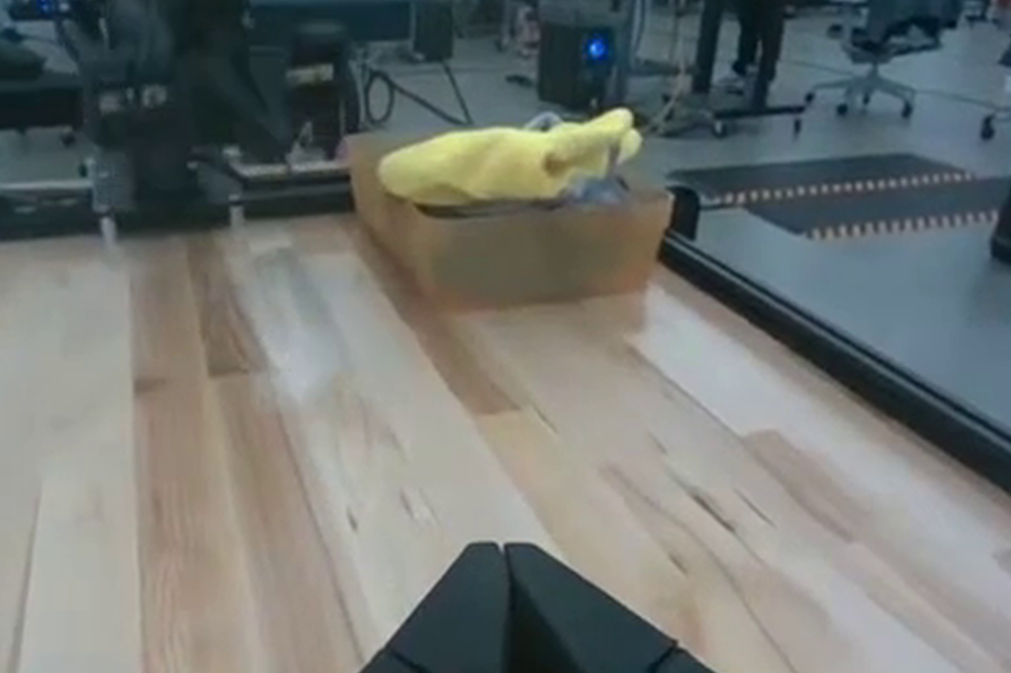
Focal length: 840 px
Does the yellow microfiber towel at pixel (487,165) measure under 0.02 m across? Reply YES or NO. NO
So if the yellow microfiber towel at pixel (487,165) were to go to where the box at pixel (528,255) is, what's that move in the camera's left/right, up/down and forward/back? Measure in meters. right: 0.030 m, down: 0.055 m, forward: 0.021 m
